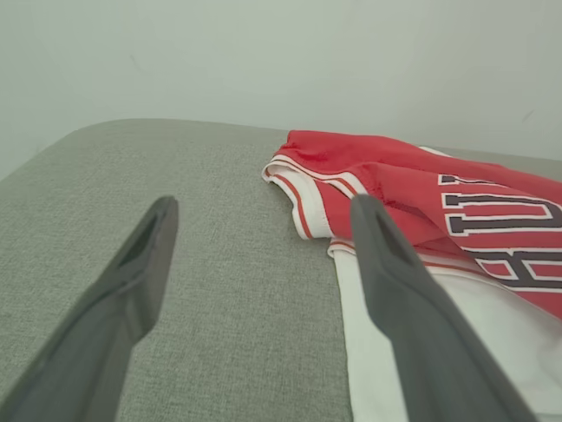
How far is point <259, 247> from me, looking through this camera, in centimetres? A rough figure will do. Tell me briefly.
By my estimate, point <259, 247> is 29 centimetres from the camera.
distance camera point <546, 50>
Report lengths in centimetres. A rough figure will do. Use a full sentence.
From where the picture was taken, point <546, 50> is about 56 centimetres away.
Quick one: how much further out is point <97, 109> than point <29, 186>, in centimetres? A rough figure will do. Use a full sentence.
The distance from the camera to point <97, 109> minus the distance to point <29, 186> comes out to 31 centimetres.
